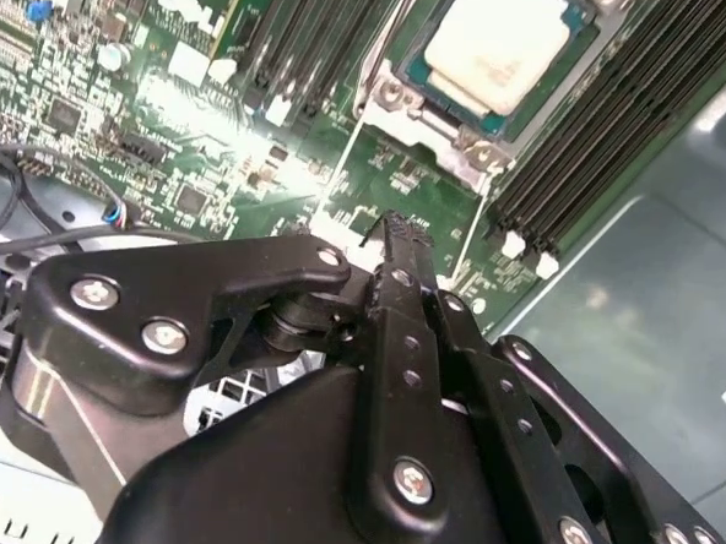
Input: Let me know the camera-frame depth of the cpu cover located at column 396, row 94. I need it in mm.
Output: About 188 mm.
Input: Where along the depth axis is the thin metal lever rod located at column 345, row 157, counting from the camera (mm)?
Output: About 208 mm.
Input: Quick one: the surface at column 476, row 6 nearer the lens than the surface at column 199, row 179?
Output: Yes.
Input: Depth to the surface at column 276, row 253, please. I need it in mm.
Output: About 105 mm.
